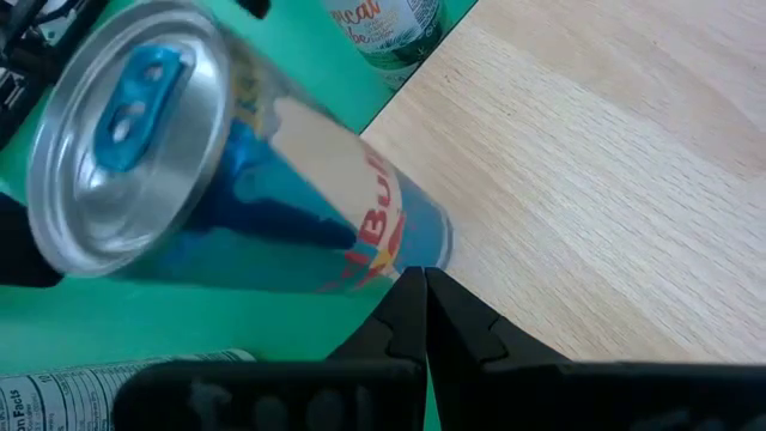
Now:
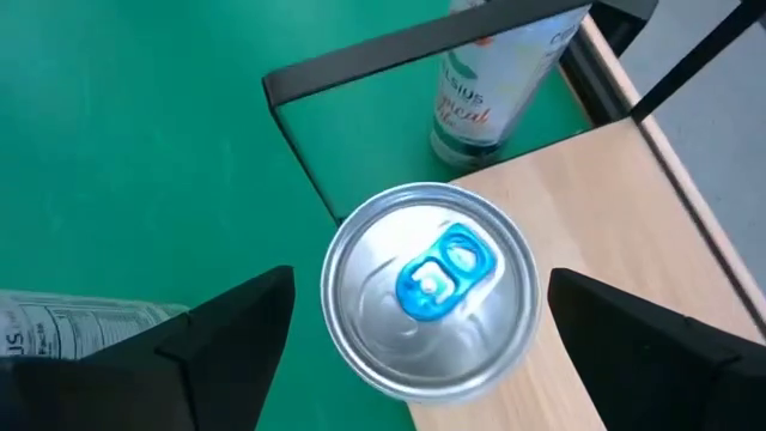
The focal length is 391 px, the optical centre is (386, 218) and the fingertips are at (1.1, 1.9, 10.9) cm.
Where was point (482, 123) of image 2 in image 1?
[380, 13]
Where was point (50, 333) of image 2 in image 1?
[29, 396]
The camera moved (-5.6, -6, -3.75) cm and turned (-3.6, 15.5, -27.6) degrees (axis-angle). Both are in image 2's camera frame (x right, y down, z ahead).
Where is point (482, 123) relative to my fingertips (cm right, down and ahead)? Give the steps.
Same point in image 1: (380, 13)
Lens distortion: small
Without the rotation = (380, 13) rotated by (3.6, -15.5, 27.6) degrees = (382, -24)
Disparity in y = -24 - 123 = -147 px
Pixels from centre = -24 - 218 = -242 px
Depth = (focal length * move down - pixels from centre * move ahead) / disparity = (391 * (-6) - (-242) * (-3.75)) / (-147) = (-2346 - 907.5) / (-147) = -3253.5 / (-147) = 22.1 cm
Right of the camera = (x - centre x) * depth / focal length = (482 - 386) * 22.1 / 391 = 5.4 cm
Down from the camera = (y - centre y) * depth / focal length = (123 - 218) * 22.1 / 391 = -5.4 cm
From the fingertips = (right, down, depth) - fingertips = (5.4, -5.4, 22.1) - (1.1, 1.9, 10.9) = (4.3, -7.3, 11.2) cm
Would the fingertips close on that exact spot? no
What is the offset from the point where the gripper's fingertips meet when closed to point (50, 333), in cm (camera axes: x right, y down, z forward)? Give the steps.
Same point in image 1: (29, 396)
Lens distortion: small
Without the rotation = (29, 396) rotated by (3.6, -15.5, 27.6) degrees = (-289, 147)
Disparity in x = -289 - 50 = -339 px
Pixels from centre = -289 - 386 = -675 px
Depth = (focal length * move right - pixels from centre * move ahead) / disparity = (391 * (-5.6) - (-675) * (-3.75)) / (-339) = (-2189.6 - 2531.25) / (-339) = -4720.85 / (-339) = 13.9 cm
Right of the camera ~ -12.1 cm
Down from the camera ~ 4.2 cm
From the fingertips = (right, down, depth) - fingertips = (-12.1, 4.2, 13.9) - (1.1, 1.9, 10.9) = (-13.2, 2.3, 3.0) cm
Would the fingertips close on that exact spot? no
